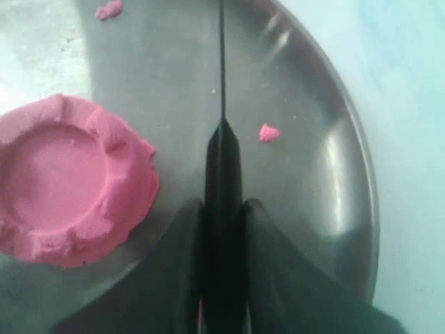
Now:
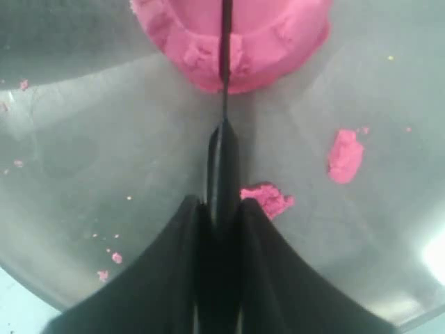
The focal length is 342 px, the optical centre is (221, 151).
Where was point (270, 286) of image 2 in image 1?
on the gripper
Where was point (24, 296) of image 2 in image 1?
out of view
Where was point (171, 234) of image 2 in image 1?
on the gripper
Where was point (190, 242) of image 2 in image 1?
on the gripper
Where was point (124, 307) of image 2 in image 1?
on the gripper
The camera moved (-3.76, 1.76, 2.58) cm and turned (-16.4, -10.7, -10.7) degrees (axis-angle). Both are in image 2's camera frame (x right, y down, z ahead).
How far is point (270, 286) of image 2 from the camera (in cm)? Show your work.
In image 1: it moves with the camera, so can't triangulate
Estimated depth: about 7.4 cm
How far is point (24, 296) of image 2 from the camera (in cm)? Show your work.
In image 1: out of view, so can't triangulate
Estimated depth: about 15.0 cm
